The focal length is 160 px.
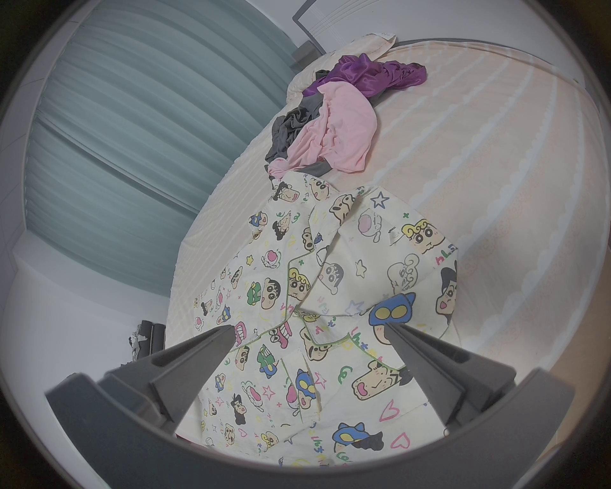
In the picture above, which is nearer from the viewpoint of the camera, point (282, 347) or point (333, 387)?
point (333, 387)

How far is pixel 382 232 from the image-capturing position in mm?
195

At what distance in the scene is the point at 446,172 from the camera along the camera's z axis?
0.526 feet

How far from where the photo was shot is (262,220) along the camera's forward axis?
0.356m

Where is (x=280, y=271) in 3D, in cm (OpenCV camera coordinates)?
(-4.3, 4.6, 28.5)

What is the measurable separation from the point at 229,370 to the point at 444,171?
0.496 meters

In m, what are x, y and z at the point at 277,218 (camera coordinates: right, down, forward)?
(-0.059, -0.054, 0.342)

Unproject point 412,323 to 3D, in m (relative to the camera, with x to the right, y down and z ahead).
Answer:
(0.095, 0.069, 0.121)

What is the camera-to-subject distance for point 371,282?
183 mm

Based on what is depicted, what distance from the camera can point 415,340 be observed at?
60 mm

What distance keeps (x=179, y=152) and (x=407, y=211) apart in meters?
1.652

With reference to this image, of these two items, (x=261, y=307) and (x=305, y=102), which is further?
(x=305, y=102)

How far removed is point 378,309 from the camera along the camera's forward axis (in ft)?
0.474

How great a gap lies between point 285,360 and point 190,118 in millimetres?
1631

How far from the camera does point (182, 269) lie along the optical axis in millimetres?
893

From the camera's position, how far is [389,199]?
0.666 ft

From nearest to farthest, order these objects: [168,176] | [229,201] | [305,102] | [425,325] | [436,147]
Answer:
[425,325] → [436,147] → [305,102] → [229,201] → [168,176]

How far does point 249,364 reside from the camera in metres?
0.242

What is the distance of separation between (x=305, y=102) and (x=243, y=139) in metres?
1.173

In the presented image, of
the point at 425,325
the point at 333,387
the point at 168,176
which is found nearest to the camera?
the point at 425,325

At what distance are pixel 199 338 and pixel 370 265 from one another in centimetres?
18.3

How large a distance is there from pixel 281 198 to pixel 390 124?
270 mm

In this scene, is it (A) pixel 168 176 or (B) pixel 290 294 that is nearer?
(B) pixel 290 294
